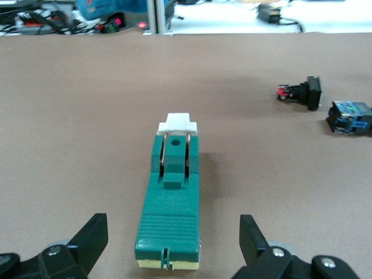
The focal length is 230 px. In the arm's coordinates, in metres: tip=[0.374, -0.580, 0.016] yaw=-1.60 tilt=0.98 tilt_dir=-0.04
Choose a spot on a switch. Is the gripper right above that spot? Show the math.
Switch: pixel (171, 203)
Going straight down, the gripper lands at: (173, 227)
Offset right in the image ≈ -0.002 m
Offset up in the image ≈ 0.014 m
Image right, in the arm's axes = (cos(yaw), sin(yaw)) = (cos(-1.60), sin(-1.60)) = (-0.029, -1.000)
Image up, in the arm's axes = (-sin(yaw), cos(yaw)) = (1.000, -0.029)
Move = offset right × image right + offset up × image up = -0.002 × (-0.029, -1.000) + 0.014 × (1.000, -0.029) = (0.014, 0.002) m
Target = tip + move = (0.374, -0.580) + (0.014, 0.002) = (0.388, -0.578) m
Distance to move = √(0.014² + 0.002²) = 0.014 m
Lined up (within 0.02 m)? 0.014 < 0.02, so yes
